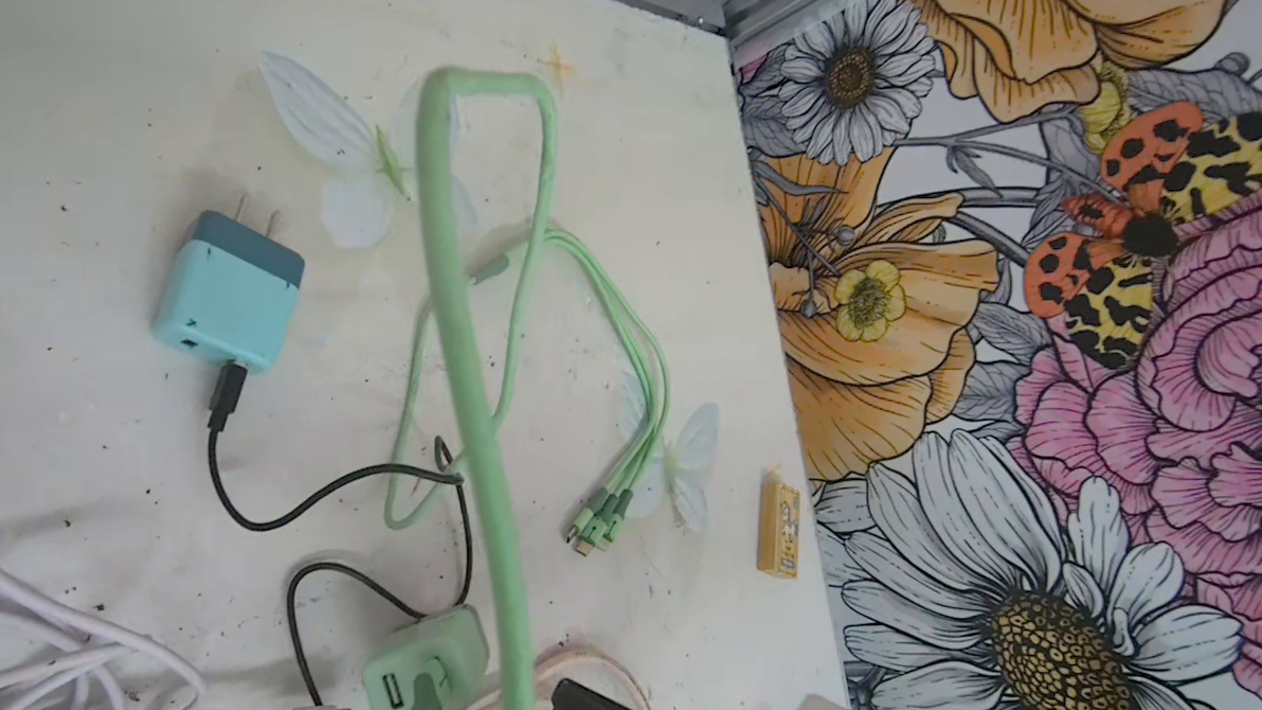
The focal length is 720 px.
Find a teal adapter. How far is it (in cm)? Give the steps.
Position in the image: (232, 289)
Opposite edges: (207, 358), (254, 232)
Size in pixels = √((254 - 207)² + (358 - 232)²) = 134 px
True size ≈ 4.7 cm
Distance = focal length · true size / size in pixels = 720 · 4.7 / 134 = 25.3 cm
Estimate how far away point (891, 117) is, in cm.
55.7
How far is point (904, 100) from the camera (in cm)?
54.9
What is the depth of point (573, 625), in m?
0.385
